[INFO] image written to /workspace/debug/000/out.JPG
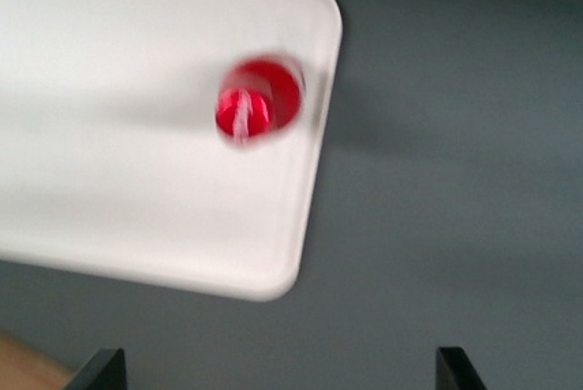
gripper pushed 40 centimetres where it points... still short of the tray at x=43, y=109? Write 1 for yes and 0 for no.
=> 0
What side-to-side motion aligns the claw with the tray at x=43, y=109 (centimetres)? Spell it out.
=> Left: twenty-one centimetres
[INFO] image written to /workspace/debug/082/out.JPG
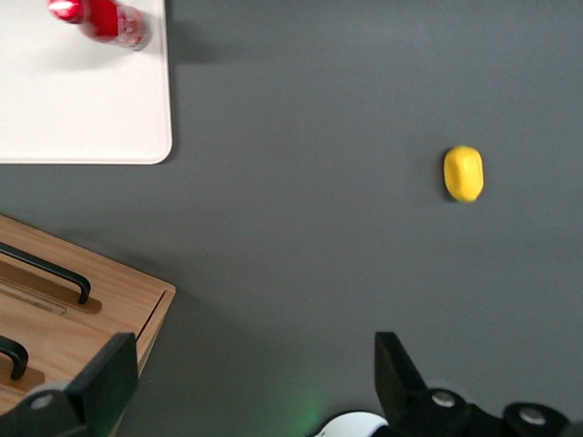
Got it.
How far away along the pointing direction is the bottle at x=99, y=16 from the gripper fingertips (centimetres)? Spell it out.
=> Twenty-nine centimetres
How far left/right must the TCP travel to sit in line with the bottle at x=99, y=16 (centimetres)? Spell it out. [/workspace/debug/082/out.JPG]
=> Left: eighteen centimetres
